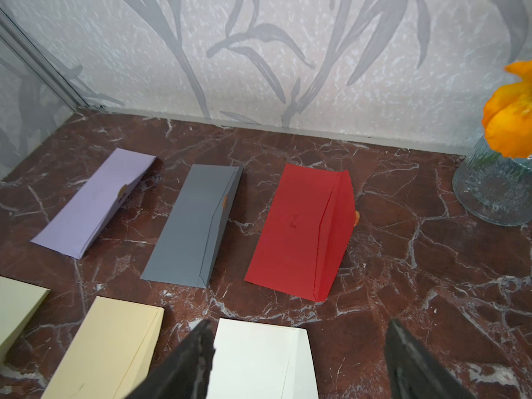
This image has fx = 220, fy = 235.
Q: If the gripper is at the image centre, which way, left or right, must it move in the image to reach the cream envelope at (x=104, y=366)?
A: left
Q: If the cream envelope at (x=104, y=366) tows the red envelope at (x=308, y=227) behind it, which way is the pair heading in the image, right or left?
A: left
